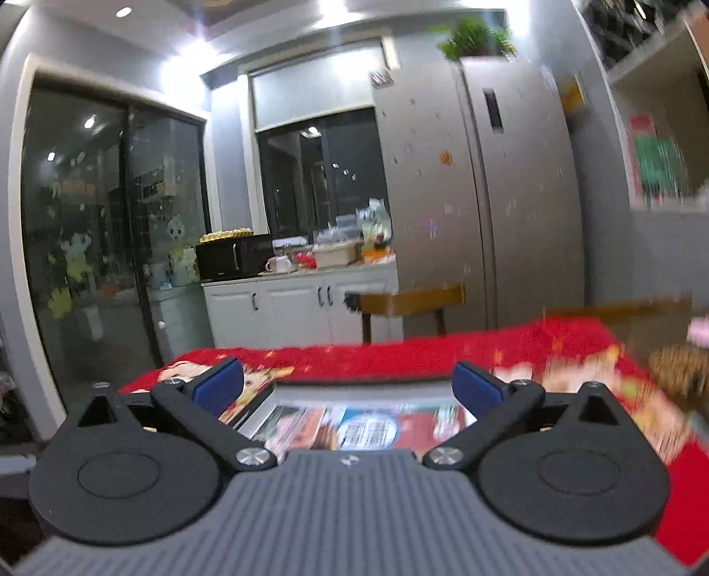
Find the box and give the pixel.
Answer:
(354,390)

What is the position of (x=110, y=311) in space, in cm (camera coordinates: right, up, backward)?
(-138.5, -17.4, -153.0)

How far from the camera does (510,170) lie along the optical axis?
4.297 feet

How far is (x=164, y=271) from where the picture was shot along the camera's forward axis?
6.608 feet

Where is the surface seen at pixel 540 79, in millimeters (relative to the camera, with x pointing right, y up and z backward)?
(925, 985, -1185)

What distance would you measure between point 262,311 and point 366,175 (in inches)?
47.16

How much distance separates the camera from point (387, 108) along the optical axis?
1.385 m

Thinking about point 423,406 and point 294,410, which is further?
point 294,410

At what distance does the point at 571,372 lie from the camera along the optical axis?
40.6 centimetres

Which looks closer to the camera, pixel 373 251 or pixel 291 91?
pixel 373 251

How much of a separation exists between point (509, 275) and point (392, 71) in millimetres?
1116

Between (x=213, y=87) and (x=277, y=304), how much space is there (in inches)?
79.02

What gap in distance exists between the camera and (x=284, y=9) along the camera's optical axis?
164.2 centimetres

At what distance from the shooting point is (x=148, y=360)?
1792 mm

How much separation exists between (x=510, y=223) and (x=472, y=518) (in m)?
1.518

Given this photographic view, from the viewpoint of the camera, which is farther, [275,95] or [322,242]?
[275,95]

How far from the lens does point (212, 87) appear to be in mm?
2353

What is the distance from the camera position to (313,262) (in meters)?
2.144
